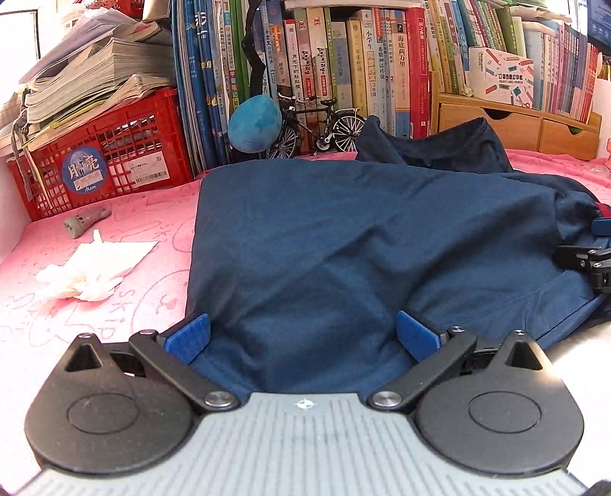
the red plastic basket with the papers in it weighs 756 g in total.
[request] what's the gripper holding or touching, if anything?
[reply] dark blue fabric, it looks like
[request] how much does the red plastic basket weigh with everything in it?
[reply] it weighs 756 g in total.
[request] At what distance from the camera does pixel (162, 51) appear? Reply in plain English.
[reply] It's roughly 30.8cm from the lens.
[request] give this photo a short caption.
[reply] a robot gripper reaches toward dark blue fabric on a pink-covered surface, with a row of books behind it.
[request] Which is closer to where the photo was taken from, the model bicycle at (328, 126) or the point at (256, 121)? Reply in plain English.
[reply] The point at (256, 121), it seems.
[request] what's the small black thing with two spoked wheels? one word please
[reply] bicycle
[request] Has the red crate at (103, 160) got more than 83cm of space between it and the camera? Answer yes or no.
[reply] No.
